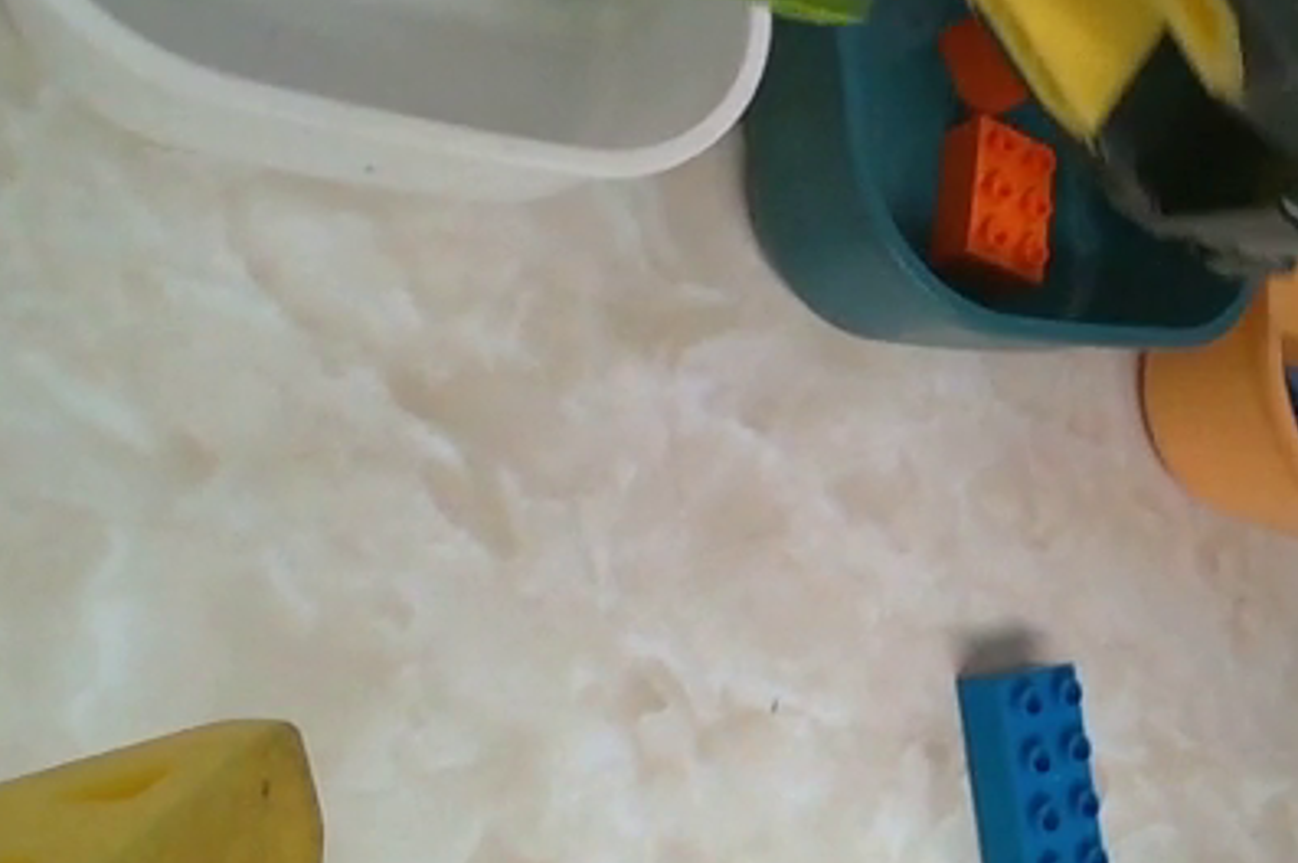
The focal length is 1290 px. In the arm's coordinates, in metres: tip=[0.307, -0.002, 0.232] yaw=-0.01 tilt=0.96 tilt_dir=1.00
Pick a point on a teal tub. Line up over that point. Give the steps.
Teal tub: pixel (881, 233)
Where the gripper would land: (180, 752)
Gap right in the picture ≈ 0.125 m
Gap up in the picture ≈ 0.121 m
Picture right, in the arm's axes = (cos(yaw), sin(yaw)) = (cos(-0.01), sin(-0.01)) = (1.000, -0.010)
Picture up, in the arm's axes = (-sin(yaw), cos(yaw)) = (0.010, 1.000)
Move = gap right × picture right + gap up × picture up = 0.125 × (1.000, -0.010) + 0.121 × (0.010, 1.000) = (0.126, 0.120) m
Target = tip + move = (0.307, -0.002) + (0.126, 0.120) = (0.433, 0.118) m
Length of the move = √(0.126² + 0.120²) = 0.174 m
Lined up already (within 0.02 m)? 0.174 ≥ 0.02, so no
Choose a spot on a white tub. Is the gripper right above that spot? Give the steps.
White tub: pixel (227, 83)
Where the gripper would land: (180, 752)
Gap right in the picture ≈ -0.023 m, ignoring height (the point only appears right of the landing spot because of the viewpoint)
Gap up in the picture ≈ 0.115 m
Picture right, in the arm's axes = (cos(yaw), sin(yaw)) = (cos(-0.01), sin(-0.01)) = (1.000, -0.010)
Picture up, in the arm's axes = (-sin(yaw), cos(yaw)) = (0.010, 1.000)
Move = gap right × picture right + gap up × picture up = -0.023 × (1.000, -0.010) + 0.115 × (0.010, 1.000) = (-0.022, 0.115) m
Target = tip + move = (0.307, -0.002) + (-0.022, 0.115) = (0.285, 0.113) m
Length of the move = √((-0.022)² + 0.115²) = 0.117 m
Lined up (within 0.02 m)? 0.117 ≥ 0.02, so no
